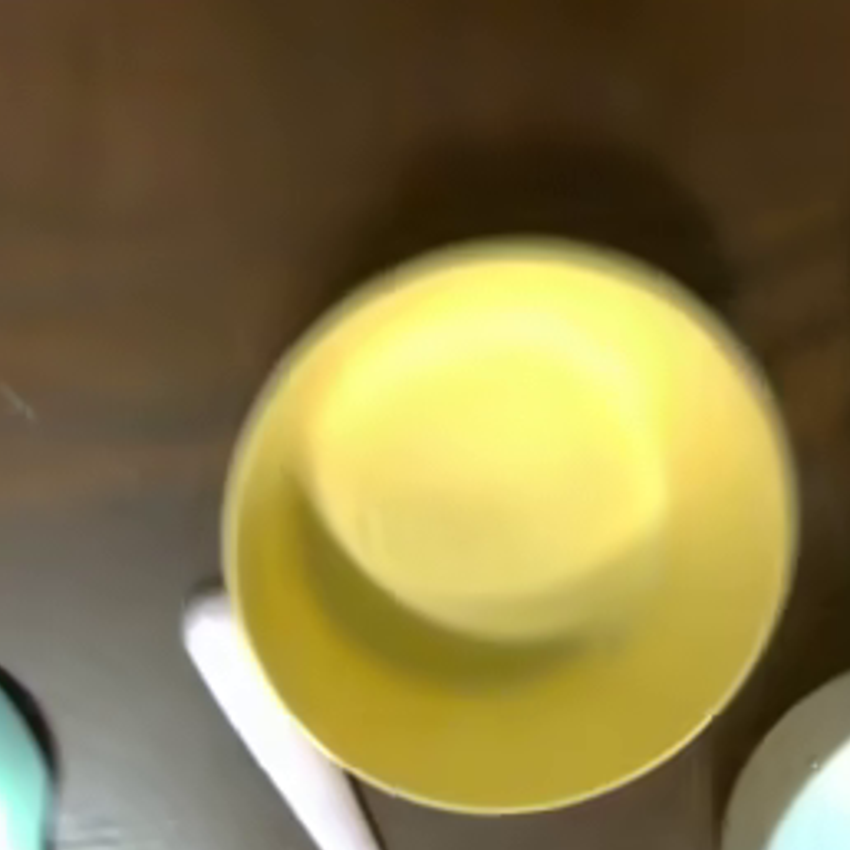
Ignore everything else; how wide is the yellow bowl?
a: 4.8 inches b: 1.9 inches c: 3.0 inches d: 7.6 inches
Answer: a: 4.8 inches
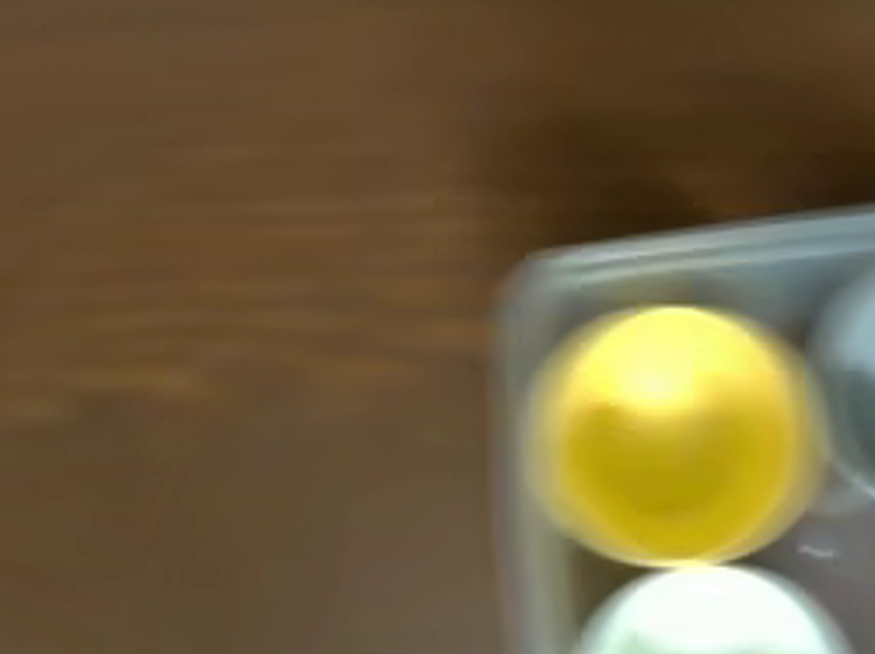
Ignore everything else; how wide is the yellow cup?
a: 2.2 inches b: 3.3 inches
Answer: b: 3.3 inches
